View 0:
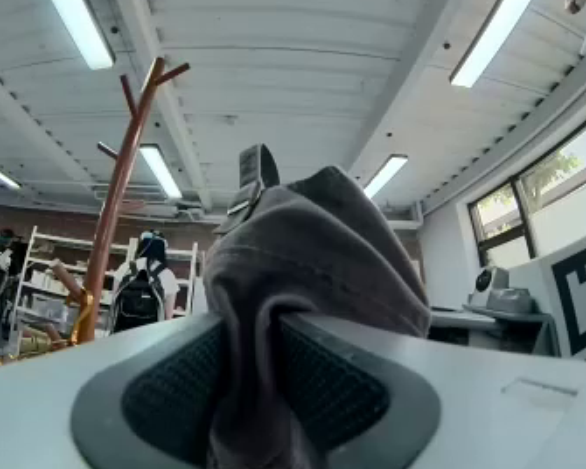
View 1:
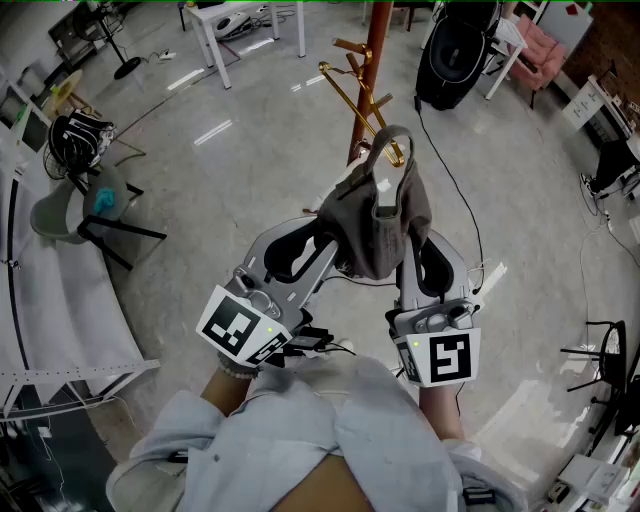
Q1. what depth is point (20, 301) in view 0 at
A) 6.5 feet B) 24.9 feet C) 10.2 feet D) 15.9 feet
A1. C)

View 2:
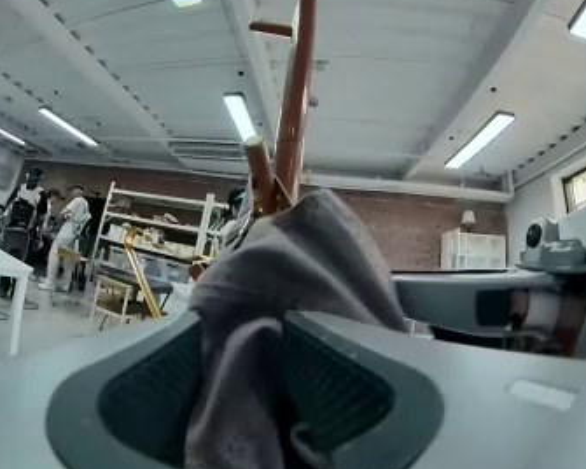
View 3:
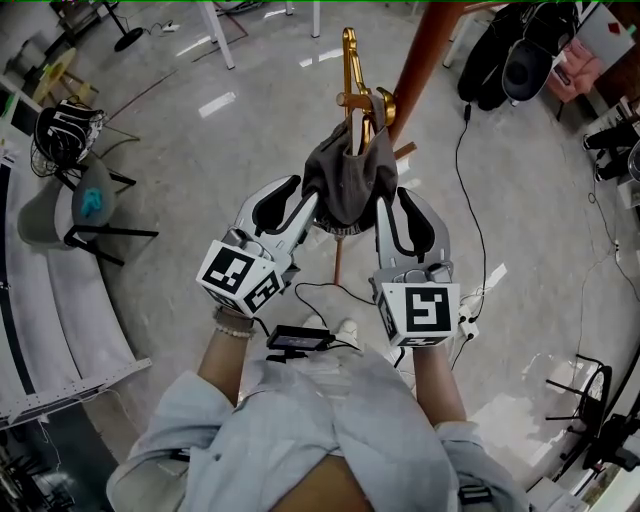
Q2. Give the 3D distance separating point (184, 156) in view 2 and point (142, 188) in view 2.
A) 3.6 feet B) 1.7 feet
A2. A)

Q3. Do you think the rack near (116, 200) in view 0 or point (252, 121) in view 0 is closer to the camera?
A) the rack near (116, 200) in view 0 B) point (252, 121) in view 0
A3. A)

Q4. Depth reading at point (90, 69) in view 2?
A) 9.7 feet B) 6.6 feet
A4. B)

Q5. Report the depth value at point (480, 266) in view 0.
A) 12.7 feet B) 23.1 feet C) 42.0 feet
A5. A)

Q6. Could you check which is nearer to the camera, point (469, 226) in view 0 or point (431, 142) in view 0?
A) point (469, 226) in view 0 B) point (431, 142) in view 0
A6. B)

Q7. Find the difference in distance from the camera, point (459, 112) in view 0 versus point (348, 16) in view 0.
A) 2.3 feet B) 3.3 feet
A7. B)

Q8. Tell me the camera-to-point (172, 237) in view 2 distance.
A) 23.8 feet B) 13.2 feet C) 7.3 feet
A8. B)

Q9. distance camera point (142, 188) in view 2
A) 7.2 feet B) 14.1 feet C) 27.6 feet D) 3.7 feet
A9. B)

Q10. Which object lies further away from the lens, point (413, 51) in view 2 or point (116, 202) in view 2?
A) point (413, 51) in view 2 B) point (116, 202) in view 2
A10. B)

